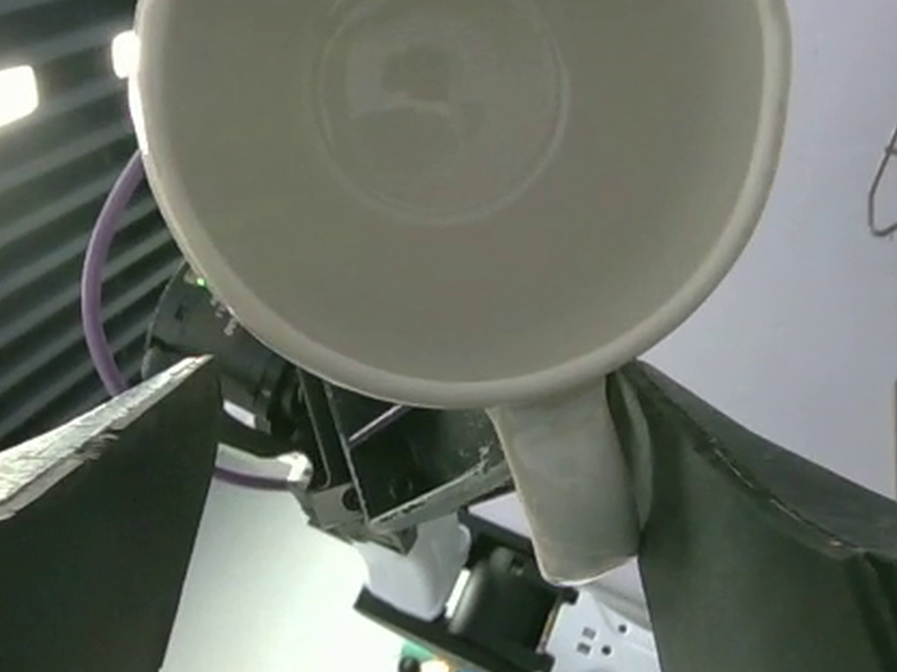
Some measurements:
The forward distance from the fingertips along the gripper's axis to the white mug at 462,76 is 0.033 m.
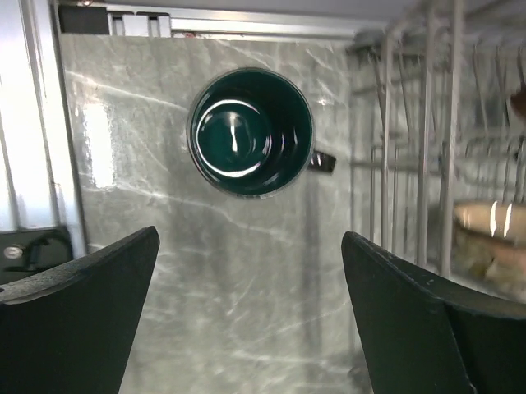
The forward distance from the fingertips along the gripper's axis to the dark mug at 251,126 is 0.160 m.
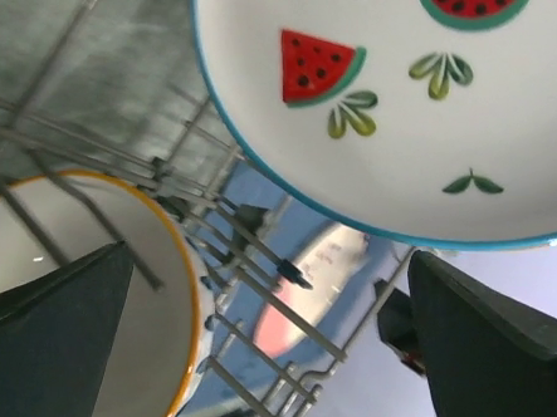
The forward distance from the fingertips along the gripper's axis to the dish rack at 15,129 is 0.084 m.
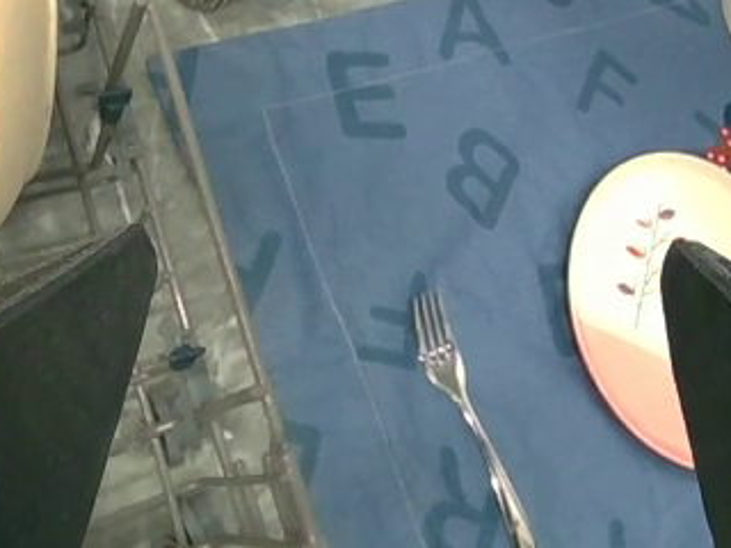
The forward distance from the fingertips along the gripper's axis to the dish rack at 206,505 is 0.057 m.
